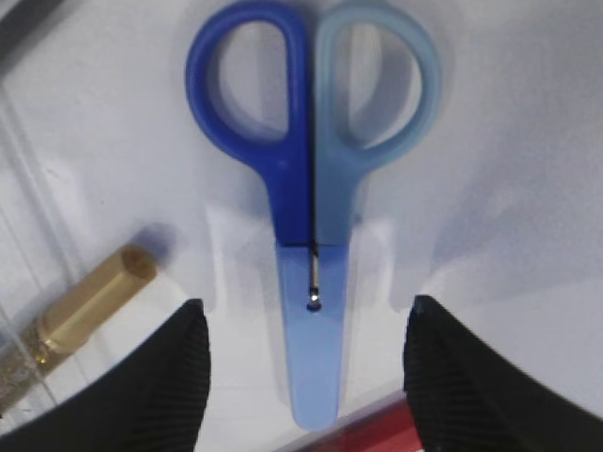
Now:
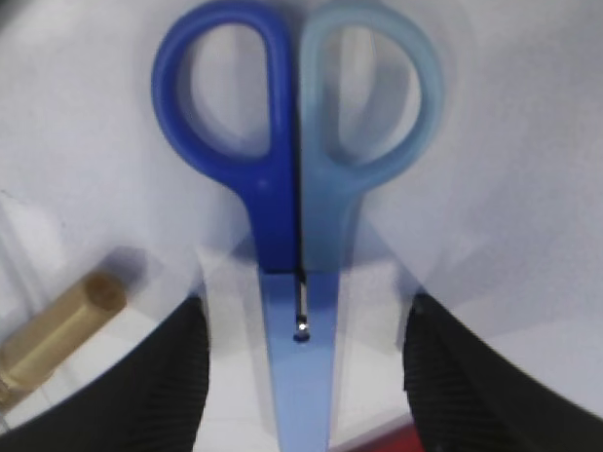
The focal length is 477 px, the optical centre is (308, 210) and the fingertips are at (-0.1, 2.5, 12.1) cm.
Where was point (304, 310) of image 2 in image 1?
[316, 282]
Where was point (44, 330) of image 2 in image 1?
[83, 297]
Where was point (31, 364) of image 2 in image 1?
[70, 329]
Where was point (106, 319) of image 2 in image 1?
[138, 287]
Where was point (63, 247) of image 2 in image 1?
[101, 223]
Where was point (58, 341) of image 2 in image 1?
[95, 307]
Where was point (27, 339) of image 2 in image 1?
[66, 308]
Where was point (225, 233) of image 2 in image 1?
[246, 209]
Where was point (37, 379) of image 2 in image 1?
[75, 343]
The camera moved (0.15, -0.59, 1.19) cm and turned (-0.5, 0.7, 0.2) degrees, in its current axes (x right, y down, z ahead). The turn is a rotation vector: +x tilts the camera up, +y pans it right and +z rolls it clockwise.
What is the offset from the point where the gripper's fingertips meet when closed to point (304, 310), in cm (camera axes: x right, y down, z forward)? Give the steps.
Match in image 1: (316, 282)
Lens distortion: small
With the camera's turn undone = (316, 282) rotated by (0.5, -0.7, -0.2) degrees = (310, 278)
Shift in y = 278 - 310 = -32 px
Pixels from centre = 278 - 210 = 68 px
Depth = (focal length × move down - pixels from centre × move ahead) / shift = (477 × (-0.59) - 68 × 1.19) / (-32) = (-281.43 - 80.92) / (-32) = -362.35 / (-32) = 11.3 cm
Right of the camera = (x - centre x) × depth / focal length = (304 - 308) × 11.3 / 477 = -0.1 cm
Down from the camera = (y - centre y) × depth / focal length = (310 - 210) × 11.3 / 477 = 2.4 cm
From the fingertips = (right, down, depth) - fingertips = (-0.1, 2.4, 11.3) - (-0.1, 2.5, 12.1) = (0.0, -0.1, -0.8) cm
Between the fingers? yes
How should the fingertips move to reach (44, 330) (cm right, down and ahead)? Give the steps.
Match in image 1: (83, 297)
Lens distortion: small
With the camera's turn undone = (83, 297) rotated by (0.5, -0.7, -0.2) degrees = (76, 294)
Shift in y = 294 - 330 = -36 px
Pixels from centre = 294 - 210 = 84 px
Depth = (focal length × move down - pixels from centre × move ahead) / shift = (477 × (-0.59) - 84 × 1.19) / (-36) = (-281.43 - 99.96) / (-36) = -381.39 / (-36) = 10.6 cm
Right of the camera = (x - centre x) × depth / focal length = (44 - 308) × 10.6 / 477 = -5.9 cm
Down from the camera = (y - centre y) × depth / focal length = (330 - 210) × 10.6 / 477 = 2.7 cm
From the fingertips = (right, down, depth) - fingertips = (-5.9, 2.7, 10.6) - (-0.1, 2.5, 12.1) = (-5.8, 0.2, -1.5) cm
Between the fingers? no
